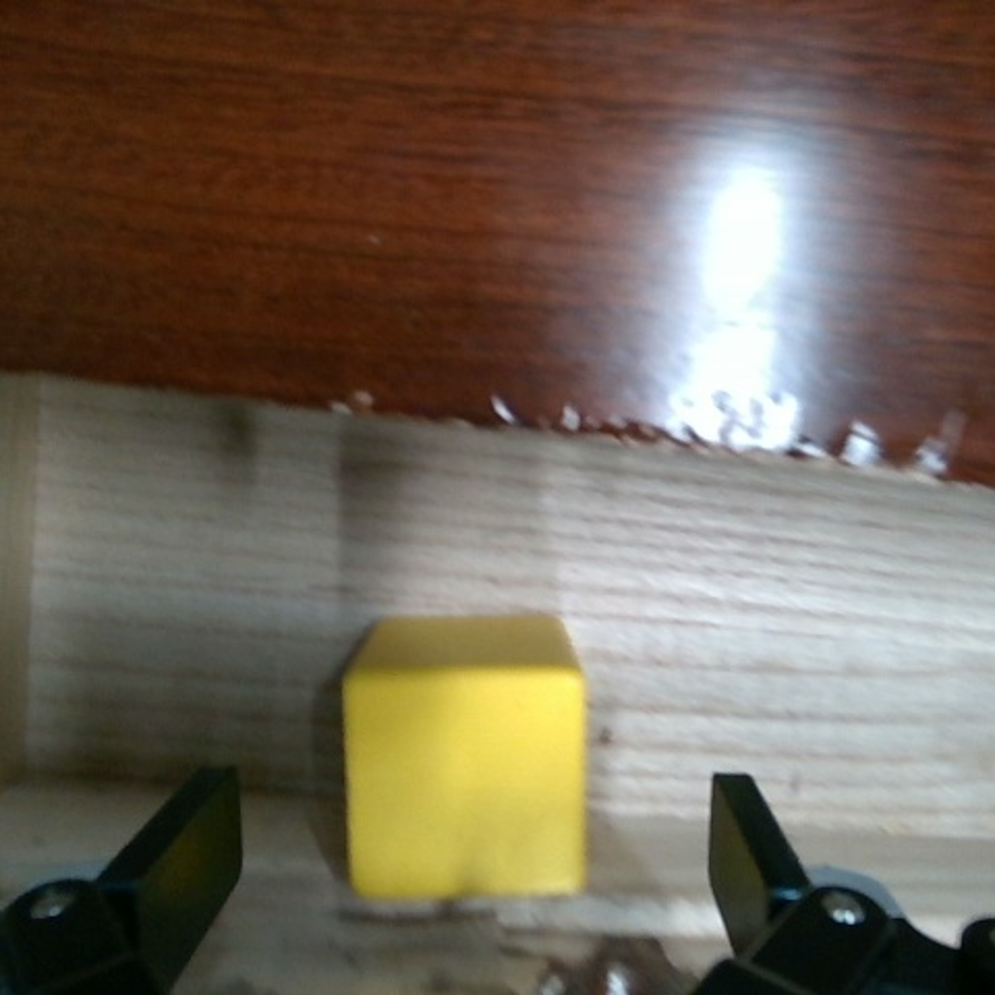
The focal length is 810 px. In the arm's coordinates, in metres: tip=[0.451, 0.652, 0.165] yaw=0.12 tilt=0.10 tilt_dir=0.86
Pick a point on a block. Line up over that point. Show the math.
Block: at (465, 749)
Going straight down, the gripper lands at: (482, 789)
Gap right in the image ≈ -0.004 m
Gap up in the image ≈ 0.010 m
Image right, in the arm's axes = (cos(yaw), sin(yaw)) = (cos(0.12), sin(0.12)) = (0.993, 0.120)
Image up, in the arm's axes = (-sin(yaw), cos(yaw)) = (-0.120, 0.993)
Move = gap right × image right + gap up × image up = -0.004 × (0.993, 0.120) + 0.010 × (-0.120, 0.993) = (-0.005, 0.009) m
New position = tip + move = (0.451, 0.652) + (-0.005, 0.009) = (0.446, 0.661) m
Length of the move = √((-0.005)² + 0.009²) = 0.010 m
Lined up to begin with (within 0.02 m)? 0.010 < 0.02, so yes
